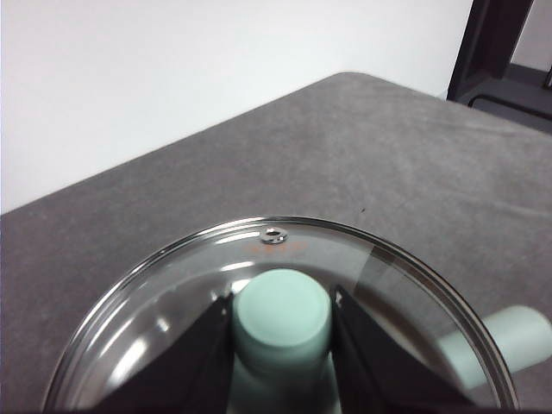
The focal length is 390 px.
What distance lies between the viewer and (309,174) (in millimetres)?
533

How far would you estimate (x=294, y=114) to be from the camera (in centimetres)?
67.2

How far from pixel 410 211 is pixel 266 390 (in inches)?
15.85

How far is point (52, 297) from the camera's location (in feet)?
1.193

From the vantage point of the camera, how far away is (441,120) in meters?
0.667

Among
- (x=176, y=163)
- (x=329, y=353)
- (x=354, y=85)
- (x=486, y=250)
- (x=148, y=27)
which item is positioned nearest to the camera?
(x=329, y=353)

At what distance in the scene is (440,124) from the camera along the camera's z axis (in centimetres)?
65.6

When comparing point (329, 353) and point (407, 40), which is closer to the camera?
point (329, 353)

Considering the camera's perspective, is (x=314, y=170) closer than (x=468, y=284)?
No

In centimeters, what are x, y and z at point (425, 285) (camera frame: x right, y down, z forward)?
(6.4, 3.5, 17.5)

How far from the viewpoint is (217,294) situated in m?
0.169

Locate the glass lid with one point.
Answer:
[172,303]

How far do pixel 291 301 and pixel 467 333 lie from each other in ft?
0.288

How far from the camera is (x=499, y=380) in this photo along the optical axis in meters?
0.141

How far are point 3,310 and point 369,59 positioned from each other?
0.828m

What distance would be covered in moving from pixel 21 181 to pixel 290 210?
312mm

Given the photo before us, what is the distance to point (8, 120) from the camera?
0.411 meters

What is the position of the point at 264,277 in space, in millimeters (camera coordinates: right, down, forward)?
(-6, 21, 119)
